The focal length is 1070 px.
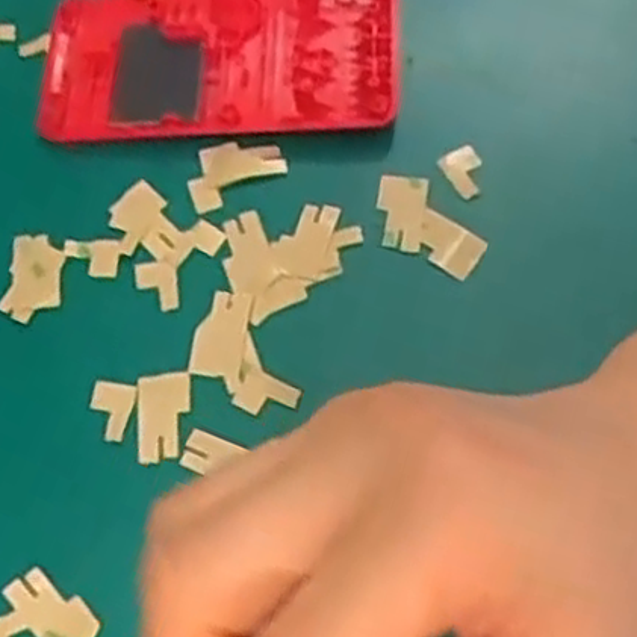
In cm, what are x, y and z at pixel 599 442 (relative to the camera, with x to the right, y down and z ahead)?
(5.0, 2.2, 19.2)

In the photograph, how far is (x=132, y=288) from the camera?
0.34 meters

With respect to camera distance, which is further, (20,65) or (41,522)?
(20,65)

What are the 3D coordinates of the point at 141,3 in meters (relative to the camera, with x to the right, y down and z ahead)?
(-0.063, -0.112, 0.378)

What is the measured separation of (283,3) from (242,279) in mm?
106

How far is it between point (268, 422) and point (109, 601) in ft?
0.22

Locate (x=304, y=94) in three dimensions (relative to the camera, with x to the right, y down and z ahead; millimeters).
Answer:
(-5, -74, 356)

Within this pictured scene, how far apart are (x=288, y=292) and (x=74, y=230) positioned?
0.247ft

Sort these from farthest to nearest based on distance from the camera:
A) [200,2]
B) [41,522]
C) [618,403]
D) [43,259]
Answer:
[200,2] → [43,259] → [41,522] → [618,403]

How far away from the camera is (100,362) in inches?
12.94

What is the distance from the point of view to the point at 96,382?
0.33m

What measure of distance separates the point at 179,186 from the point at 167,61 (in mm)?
47

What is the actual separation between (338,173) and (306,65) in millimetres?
43

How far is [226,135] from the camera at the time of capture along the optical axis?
0.36 m

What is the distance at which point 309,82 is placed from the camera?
363 millimetres

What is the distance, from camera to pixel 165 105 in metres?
0.36

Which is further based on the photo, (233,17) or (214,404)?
(233,17)

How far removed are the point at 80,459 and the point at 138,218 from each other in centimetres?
8.2

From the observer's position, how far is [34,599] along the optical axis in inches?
11.71

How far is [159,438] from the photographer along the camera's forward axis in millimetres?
317

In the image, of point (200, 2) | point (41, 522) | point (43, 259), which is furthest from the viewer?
point (200, 2)

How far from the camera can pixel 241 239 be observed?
0.34 m

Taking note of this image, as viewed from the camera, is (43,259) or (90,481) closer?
(90,481)
